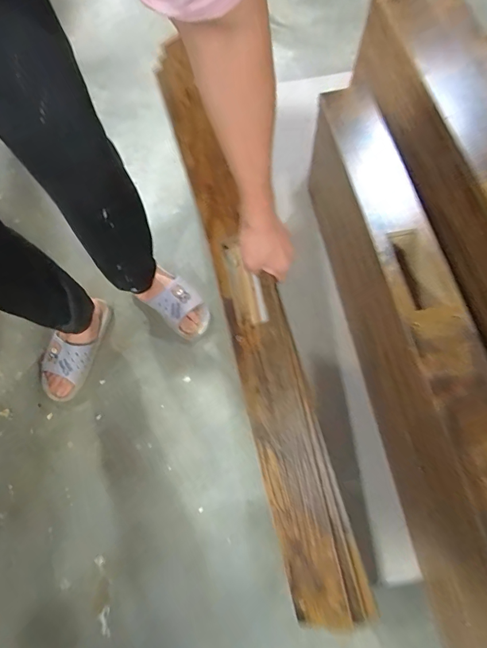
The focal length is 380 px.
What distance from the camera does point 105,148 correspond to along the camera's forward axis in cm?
52.8

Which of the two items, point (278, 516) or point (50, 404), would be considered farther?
point (50, 404)

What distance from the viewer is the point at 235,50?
1.044 feet

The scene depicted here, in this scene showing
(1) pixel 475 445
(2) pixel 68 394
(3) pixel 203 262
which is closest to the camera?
(1) pixel 475 445

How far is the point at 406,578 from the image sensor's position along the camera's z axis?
1.949ft

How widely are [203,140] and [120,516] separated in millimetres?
728

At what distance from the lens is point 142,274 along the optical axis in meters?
0.803

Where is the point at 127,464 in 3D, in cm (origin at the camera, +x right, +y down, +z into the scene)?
(-24.9, 30.1, 80.6)

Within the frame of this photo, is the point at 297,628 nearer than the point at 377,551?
No

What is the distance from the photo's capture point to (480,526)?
41.6cm

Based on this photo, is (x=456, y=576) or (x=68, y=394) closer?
(x=456, y=576)

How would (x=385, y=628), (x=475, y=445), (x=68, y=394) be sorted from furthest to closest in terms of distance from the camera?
(x=68, y=394) → (x=385, y=628) → (x=475, y=445)

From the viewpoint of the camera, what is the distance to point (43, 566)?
0.747 m

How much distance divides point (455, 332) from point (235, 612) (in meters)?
0.640

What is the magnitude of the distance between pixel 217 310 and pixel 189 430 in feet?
0.966

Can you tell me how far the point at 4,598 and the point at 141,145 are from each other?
115.9cm

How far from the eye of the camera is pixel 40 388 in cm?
87.4

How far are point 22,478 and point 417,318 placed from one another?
837 millimetres

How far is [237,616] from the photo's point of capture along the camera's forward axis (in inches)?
27.65

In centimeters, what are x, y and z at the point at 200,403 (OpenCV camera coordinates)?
(-9.8, 18.1, 85.1)

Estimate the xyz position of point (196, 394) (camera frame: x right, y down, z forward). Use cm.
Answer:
(-10.7, 16.1, 86.0)

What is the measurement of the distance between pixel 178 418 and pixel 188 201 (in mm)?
601

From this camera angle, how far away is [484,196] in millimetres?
518
